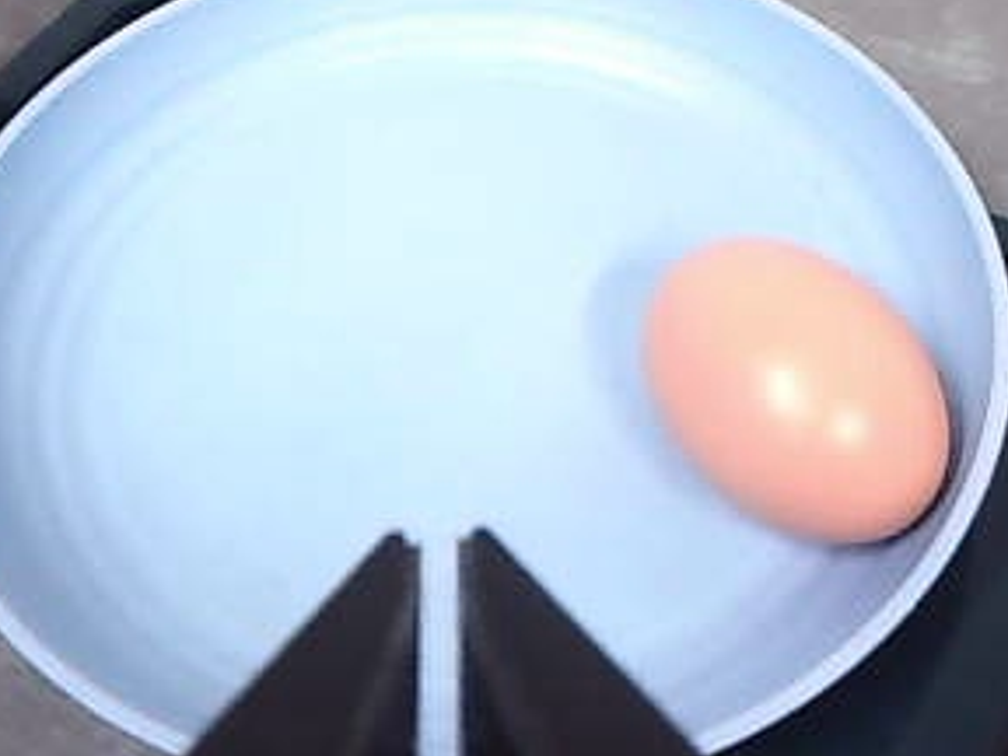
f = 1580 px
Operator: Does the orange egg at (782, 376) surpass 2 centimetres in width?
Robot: yes
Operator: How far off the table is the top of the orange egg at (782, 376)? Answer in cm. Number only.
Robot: 4.5
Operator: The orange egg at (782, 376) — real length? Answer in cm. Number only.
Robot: 5.6
